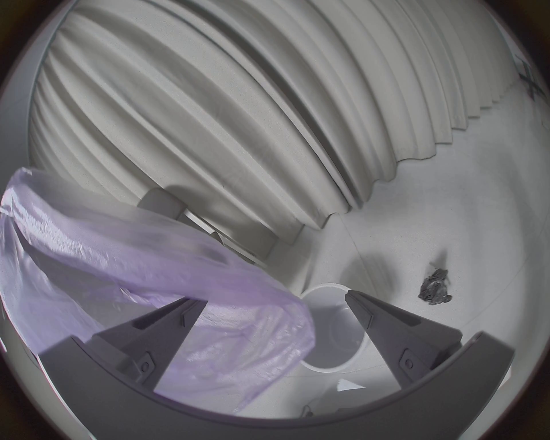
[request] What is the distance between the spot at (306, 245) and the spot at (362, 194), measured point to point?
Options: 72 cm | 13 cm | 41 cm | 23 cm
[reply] 41 cm
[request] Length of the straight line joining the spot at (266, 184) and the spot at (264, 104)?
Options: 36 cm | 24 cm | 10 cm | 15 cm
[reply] 36 cm
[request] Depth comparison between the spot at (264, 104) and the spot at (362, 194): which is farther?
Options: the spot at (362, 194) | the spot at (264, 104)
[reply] the spot at (362, 194)
